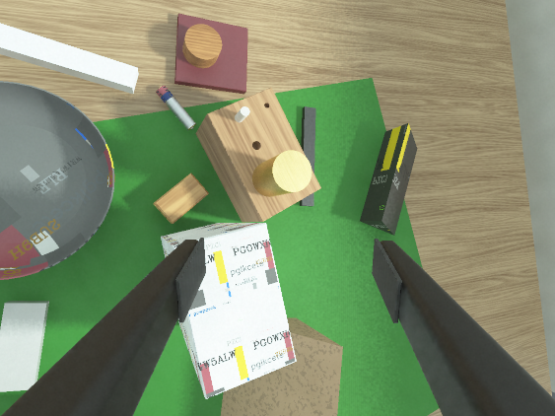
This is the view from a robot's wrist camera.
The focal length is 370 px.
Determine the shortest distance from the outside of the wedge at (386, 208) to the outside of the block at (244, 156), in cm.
8.5
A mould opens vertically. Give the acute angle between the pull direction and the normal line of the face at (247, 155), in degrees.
0
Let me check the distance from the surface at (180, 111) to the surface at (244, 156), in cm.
8.8
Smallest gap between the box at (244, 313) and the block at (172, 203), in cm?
0.9
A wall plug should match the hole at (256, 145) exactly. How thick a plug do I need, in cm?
0.7
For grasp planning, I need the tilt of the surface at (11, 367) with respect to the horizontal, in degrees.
0
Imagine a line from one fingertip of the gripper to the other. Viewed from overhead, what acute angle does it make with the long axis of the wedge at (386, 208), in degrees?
71
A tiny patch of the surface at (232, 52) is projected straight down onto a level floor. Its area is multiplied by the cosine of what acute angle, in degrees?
0
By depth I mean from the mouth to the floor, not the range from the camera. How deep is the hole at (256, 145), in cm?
1.0
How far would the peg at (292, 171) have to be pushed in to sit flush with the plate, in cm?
5.1
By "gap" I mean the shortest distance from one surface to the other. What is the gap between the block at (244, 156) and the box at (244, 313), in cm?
2.1
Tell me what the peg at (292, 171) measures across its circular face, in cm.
2.9
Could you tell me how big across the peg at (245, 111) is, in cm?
0.7
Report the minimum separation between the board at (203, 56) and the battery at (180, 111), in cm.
1.0
